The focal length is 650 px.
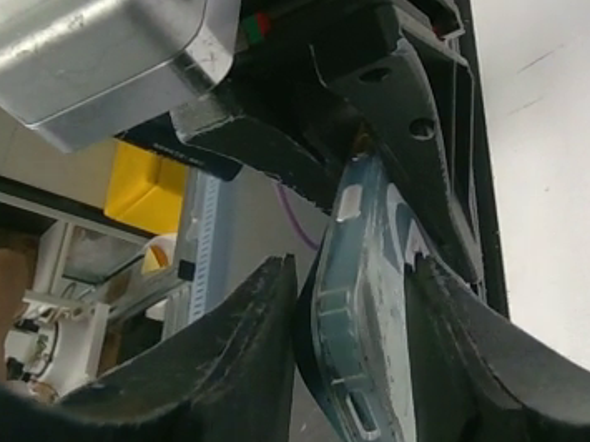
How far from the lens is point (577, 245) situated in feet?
1.516

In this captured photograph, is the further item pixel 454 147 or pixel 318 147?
pixel 454 147

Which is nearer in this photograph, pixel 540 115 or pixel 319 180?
pixel 319 180

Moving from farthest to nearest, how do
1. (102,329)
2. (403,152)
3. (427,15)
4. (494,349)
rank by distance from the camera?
(102,329), (427,15), (403,152), (494,349)

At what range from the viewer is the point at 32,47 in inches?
4.29

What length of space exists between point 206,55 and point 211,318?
0.045 meters

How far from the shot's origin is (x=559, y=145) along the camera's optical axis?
1.651 ft

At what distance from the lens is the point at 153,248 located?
2917 mm

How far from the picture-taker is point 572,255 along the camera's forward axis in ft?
1.519

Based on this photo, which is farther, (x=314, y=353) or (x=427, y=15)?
(x=427, y=15)

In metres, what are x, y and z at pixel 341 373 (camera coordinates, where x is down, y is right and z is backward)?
(0.030, 0.010, -0.130)

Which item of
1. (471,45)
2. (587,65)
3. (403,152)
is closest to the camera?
(403,152)

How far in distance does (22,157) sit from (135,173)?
0.449 metres

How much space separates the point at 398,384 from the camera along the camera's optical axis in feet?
0.466

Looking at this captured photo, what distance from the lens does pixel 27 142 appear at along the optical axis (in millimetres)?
2641

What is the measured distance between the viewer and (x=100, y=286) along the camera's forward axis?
11.075 feet

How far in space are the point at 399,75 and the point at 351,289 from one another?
0.194ft

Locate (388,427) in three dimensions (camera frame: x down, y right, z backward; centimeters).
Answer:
(4.2, 1.9, -13.2)

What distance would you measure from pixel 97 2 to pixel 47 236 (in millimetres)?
2945

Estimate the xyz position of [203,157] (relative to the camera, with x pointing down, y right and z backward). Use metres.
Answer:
(-0.090, -0.126, -0.920)

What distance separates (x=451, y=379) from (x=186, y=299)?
88.9 centimetres

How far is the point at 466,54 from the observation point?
2.083 feet
